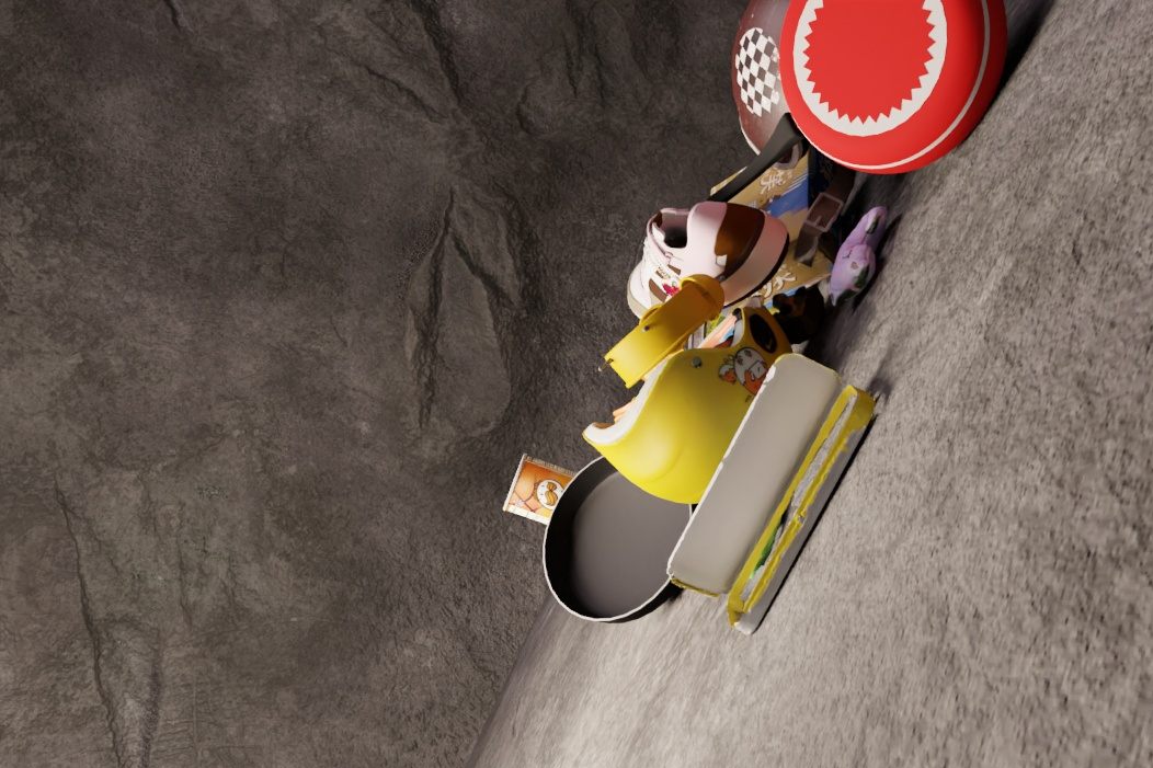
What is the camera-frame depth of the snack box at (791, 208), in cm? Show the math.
Edges: (799, 145), (799, 288)
Real size across the line of sight ≈ 16.9 cm
Apparent size = 288 - 145 = 143 px
Focal length ≈ 1010 px
Depth = focal length · real size / apparent size = 1010 · 16.9 / 143 = 119.4 cm
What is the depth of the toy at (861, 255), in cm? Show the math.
Edges: (873, 207), (843, 301)
Real size across the line of sight ≈ 9.5 cm
Apparent size = √((873 - 843)² + (301 - 207)²) = 99 px
Depth = focal length · real size / apparent size = 1010 · 9.5 / 99 = 96.9 cm
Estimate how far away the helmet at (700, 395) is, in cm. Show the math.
Edges: (624, 478), (785, 334)
Real size across the line of sight ≈ 21.3 cm
Apparent size = √((785 - 624)² + (478 - 334)²) = 216 px
Depth = focal length · real size / apparent size = 1010 · 21.3 / 216 = 99.6 cm
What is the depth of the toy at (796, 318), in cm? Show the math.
Edges: (794, 290), (809, 340)
Real size across the line of sight ≈ 5.5 cm
Apparent size = √((809 - 794)² + (340 - 290)²) = 52 px
Depth = focal length · real size / apparent size = 1010 · 5.5 / 52 = 106.8 cm
